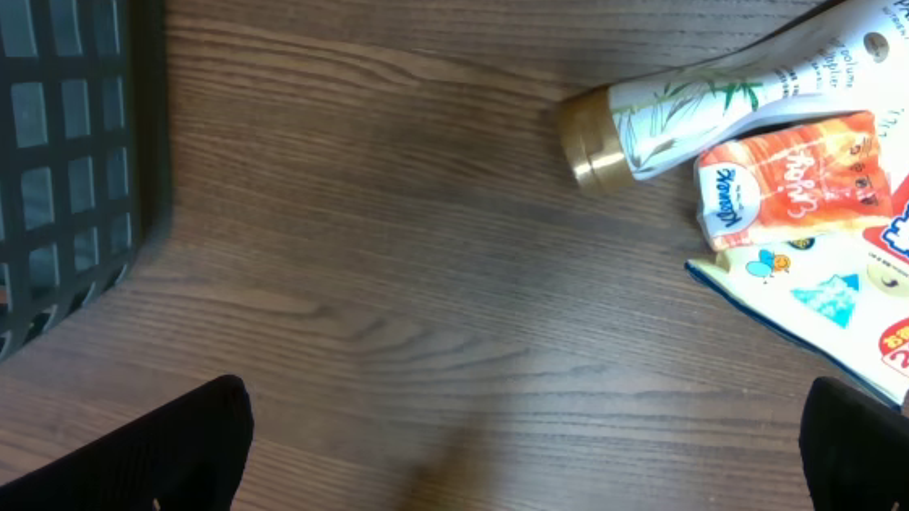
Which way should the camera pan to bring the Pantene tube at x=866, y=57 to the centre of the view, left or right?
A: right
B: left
A: right
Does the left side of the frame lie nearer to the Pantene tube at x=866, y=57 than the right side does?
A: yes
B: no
B: no
